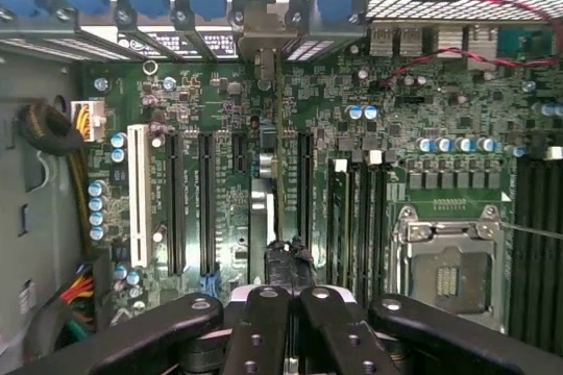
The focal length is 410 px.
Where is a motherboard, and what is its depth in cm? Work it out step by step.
Pixel: (218, 161)
Edge pixels: (89, 173), (516, 181)
Apparent size = sqrt((516 - 89)**2 + (181 - 173)**2) = 427 px
Physical size ~ 27.5 cm
Distance = focal length * physical size / apparent size = 410 * 27.5 / 427 = 26.4 cm
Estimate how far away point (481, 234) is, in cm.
26.5
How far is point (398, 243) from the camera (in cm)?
26.5
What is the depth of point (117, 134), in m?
0.25
